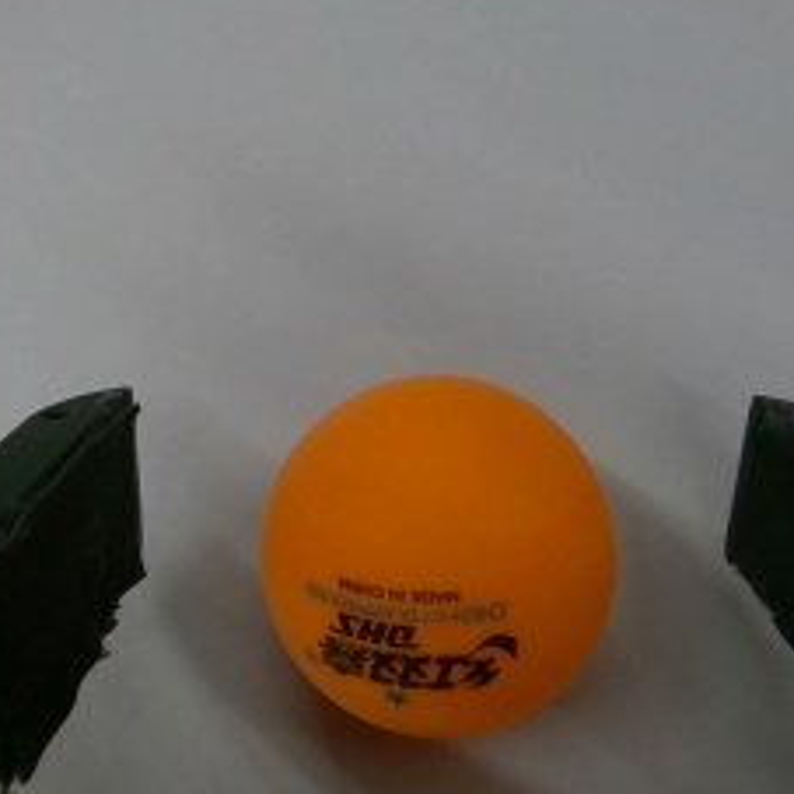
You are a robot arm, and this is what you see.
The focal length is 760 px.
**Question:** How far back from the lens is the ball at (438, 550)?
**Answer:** The depth is 7.2 centimeters.

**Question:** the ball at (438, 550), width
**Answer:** That'd be about 3.7 centimeters.

